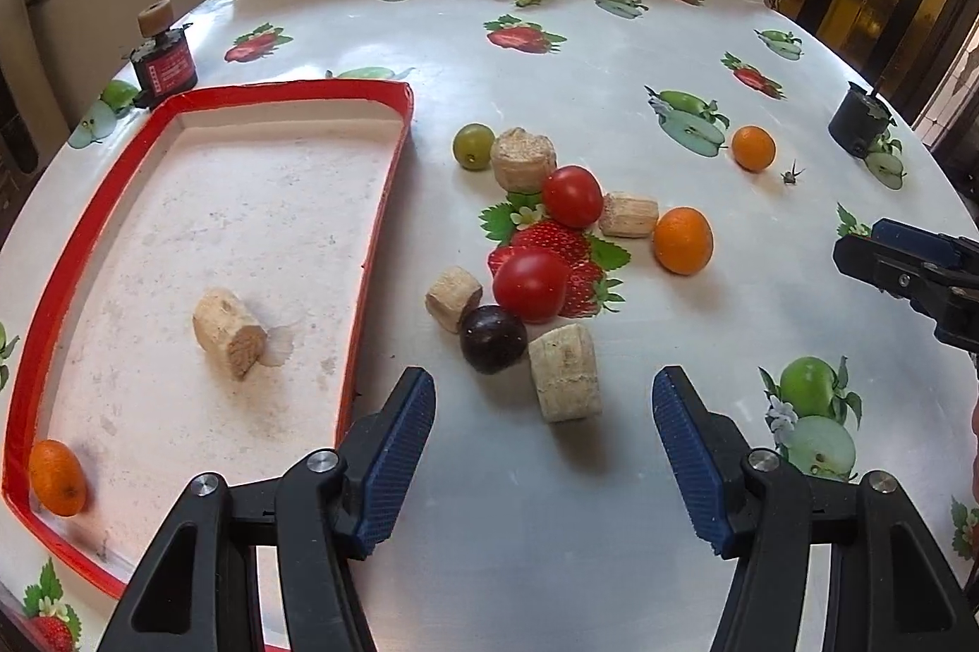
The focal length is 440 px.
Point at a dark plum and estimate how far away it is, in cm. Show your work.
Position in the image: (493, 339)
Endpoints: (477, 307), (507, 367)
Span in the image = sqrt((507 - 477)^2 + (367 - 307)^2) = 67 px
Physical span ≈ 2.7 cm
Depth = focal length * physical span / span in the image = 440 * 2.7 / 67 = 17.7 cm
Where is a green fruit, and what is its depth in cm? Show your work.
Position in the image: (474, 146)
Endpoints: (467, 171), (478, 123)
Span in the image = sqrt((478 - 467)^2 + (171 - 123)^2) = 49 px
Physical span ≈ 2.9 cm
Depth = focal length * physical span / span in the image = 440 * 2.9 / 49 = 26.0 cm
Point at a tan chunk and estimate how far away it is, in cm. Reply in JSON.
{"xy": [230, 340], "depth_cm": 13.9}
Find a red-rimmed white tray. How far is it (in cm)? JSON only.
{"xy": [211, 102], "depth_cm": 22.9}
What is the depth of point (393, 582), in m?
0.12
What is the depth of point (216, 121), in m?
0.24
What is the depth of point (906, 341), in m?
0.23
